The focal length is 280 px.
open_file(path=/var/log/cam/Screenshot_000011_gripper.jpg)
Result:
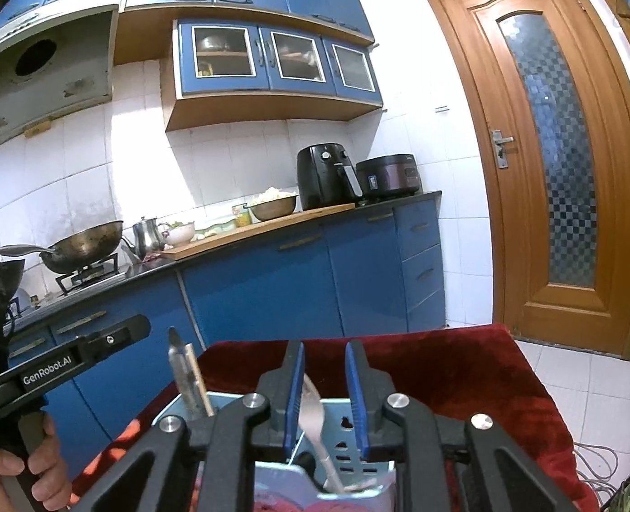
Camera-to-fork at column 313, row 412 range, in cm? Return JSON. {"result_cm": 17.8}
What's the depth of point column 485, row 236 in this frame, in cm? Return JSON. {"result_cm": 118.1}
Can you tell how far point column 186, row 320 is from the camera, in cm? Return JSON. {"result_cm": 63.5}
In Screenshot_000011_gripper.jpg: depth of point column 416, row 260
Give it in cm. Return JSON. {"result_cm": 123.2}
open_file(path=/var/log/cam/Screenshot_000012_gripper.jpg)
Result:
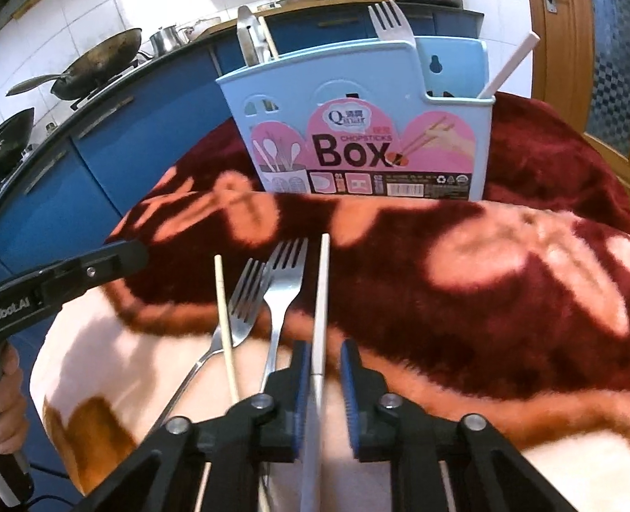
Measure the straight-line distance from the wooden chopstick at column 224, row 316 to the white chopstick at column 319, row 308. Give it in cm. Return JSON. {"result_cm": 5.6}
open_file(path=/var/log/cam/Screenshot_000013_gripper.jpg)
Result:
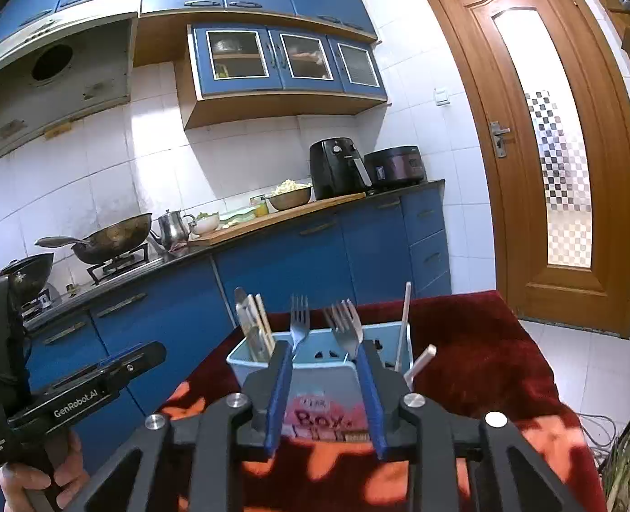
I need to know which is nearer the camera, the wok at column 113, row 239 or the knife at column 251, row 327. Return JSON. {"result": "knife"}
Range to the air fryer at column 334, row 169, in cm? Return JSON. {"result_cm": 121.3}
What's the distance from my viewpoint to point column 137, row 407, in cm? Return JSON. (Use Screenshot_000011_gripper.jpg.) {"result_cm": 53.3}
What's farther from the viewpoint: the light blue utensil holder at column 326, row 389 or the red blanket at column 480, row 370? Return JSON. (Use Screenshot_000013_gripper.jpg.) {"result": "red blanket"}
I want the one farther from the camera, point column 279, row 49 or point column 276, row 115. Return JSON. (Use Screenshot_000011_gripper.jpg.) {"result": "point column 276, row 115"}
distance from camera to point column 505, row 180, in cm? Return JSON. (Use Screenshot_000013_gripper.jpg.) {"result_cm": 109.3}
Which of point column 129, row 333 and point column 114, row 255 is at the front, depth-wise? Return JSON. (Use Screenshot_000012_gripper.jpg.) {"result": "point column 114, row 255"}
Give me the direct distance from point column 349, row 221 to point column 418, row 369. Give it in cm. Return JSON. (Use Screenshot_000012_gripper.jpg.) {"result_cm": 10.5}
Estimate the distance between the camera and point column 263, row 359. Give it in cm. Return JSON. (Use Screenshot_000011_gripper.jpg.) {"result_cm": 45.9}
